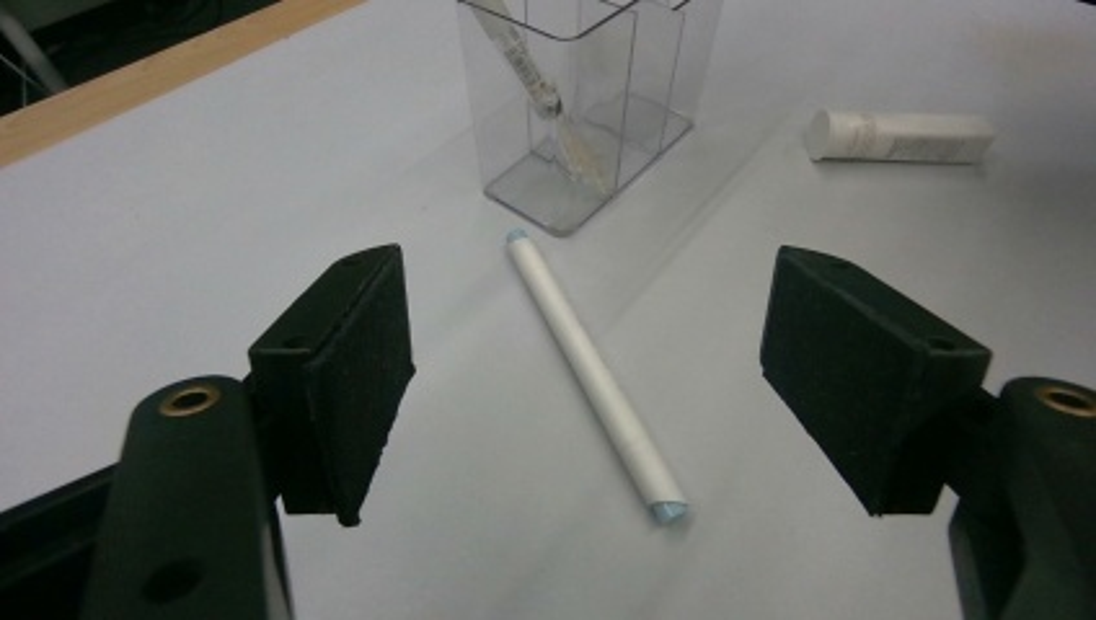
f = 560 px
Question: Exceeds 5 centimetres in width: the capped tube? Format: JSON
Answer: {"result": false}

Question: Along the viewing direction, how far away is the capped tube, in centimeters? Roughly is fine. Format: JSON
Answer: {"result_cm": 29}

